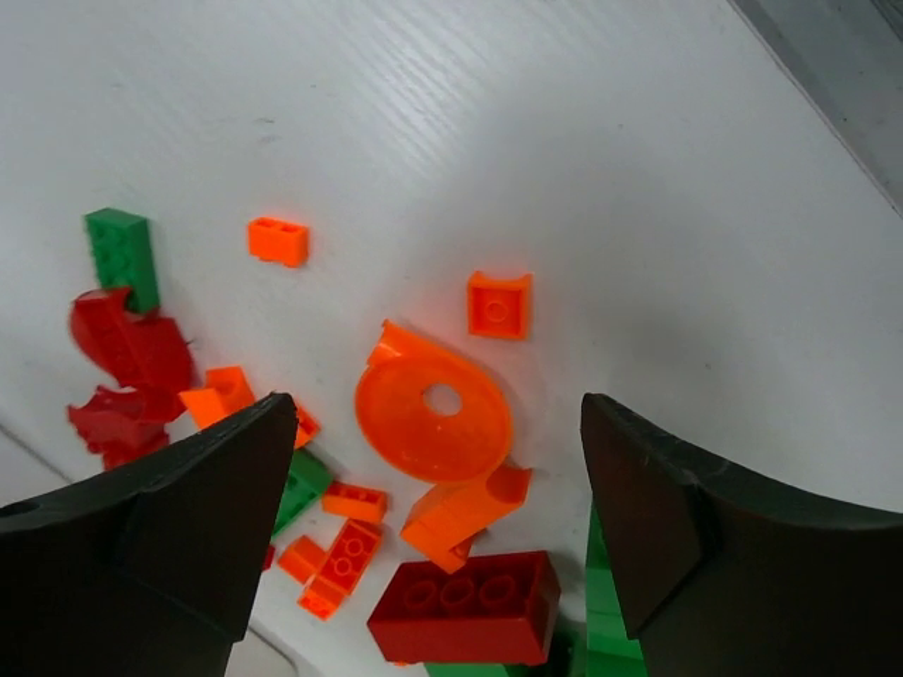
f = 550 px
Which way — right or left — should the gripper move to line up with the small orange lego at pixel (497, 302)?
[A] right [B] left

A

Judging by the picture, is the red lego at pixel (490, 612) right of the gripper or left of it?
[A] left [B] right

B

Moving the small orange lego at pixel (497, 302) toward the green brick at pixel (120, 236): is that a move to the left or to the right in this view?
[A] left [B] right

A

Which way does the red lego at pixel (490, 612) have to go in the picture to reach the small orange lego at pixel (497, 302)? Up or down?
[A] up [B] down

A

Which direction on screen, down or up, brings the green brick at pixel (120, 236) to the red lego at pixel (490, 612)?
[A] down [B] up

A

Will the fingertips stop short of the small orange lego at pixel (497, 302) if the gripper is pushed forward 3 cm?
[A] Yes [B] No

B

